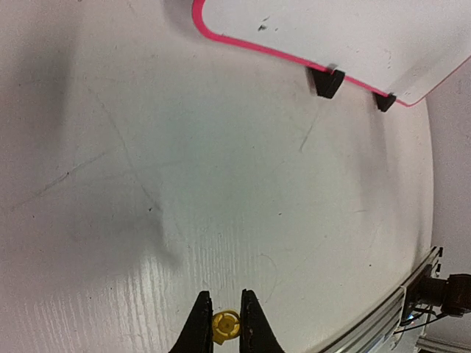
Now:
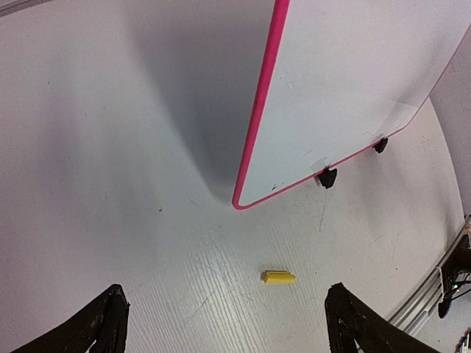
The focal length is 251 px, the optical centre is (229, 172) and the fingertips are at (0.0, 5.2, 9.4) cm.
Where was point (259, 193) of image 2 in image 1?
[237, 21]
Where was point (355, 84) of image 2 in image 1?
out of view
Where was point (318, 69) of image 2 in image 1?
out of view
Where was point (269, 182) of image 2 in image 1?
[258, 10]
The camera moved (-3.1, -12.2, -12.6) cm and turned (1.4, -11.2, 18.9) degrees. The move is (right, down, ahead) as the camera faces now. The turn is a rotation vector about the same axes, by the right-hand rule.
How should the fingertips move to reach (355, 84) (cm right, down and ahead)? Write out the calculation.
Same point in image 1: out of view, so can't triangulate
Depth by eye ≈ 19.2 cm
Right of the camera ≈ 11.0 cm
Down from the camera ≈ -7.6 cm
From the fingertips = (right, down, depth) - fingertips = (11.0, -7.6, 19.2) - (0.0, 5.2, 9.4) = (11.0, -12.8, 9.8) cm
Between the fingers? no
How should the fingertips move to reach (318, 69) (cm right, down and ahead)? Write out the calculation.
Same point in image 1: out of view, so can't triangulate
Depth by eye ≈ 15.2 cm
Right of the camera ≈ 6.0 cm
Down from the camera ≈ -6.9 cm
From the fingertips = (right, down, depth) - fingertips = (6.0, -6.9, 15.2) - (0.0, 5.2, 9.4) = (6.0, -12.1, 5.8) cm
Between the fingers? no
